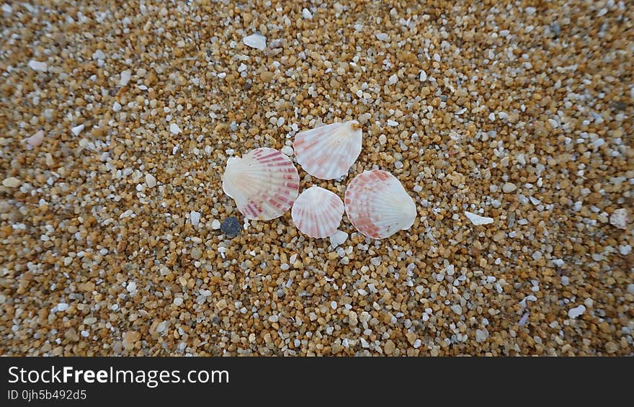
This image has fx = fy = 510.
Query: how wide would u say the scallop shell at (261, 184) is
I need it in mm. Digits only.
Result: 30
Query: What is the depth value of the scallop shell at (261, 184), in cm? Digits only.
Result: 20.3
